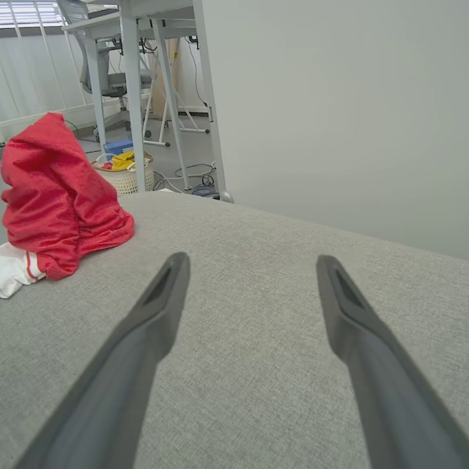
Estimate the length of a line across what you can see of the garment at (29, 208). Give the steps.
True size ≈ 15.0 cm
Edges: (1, 162), (70, 275)
Size in pixels = √((70 − 1)² + (275 − 162)²) = 132 px
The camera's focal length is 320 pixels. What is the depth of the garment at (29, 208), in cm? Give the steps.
Depth = focal length × true size ÷ size in pixels = 320 × 15.0 ÷ 132 = 36.4 cm
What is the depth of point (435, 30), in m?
0.414
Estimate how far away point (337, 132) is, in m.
0.567
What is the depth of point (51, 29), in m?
2.729
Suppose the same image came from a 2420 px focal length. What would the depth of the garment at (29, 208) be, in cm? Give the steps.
Depth = focal length × true size ÷ size in pixels = 2420 × 15.0 ÷ 132 = 275.0 cm
